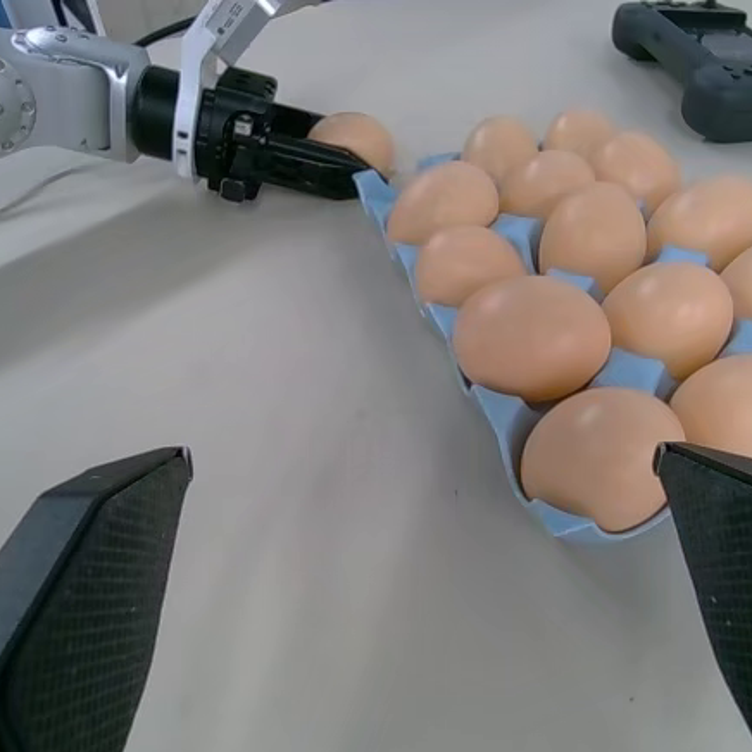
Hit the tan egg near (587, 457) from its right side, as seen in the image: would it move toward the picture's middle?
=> yes
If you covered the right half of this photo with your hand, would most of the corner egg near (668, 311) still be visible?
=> no
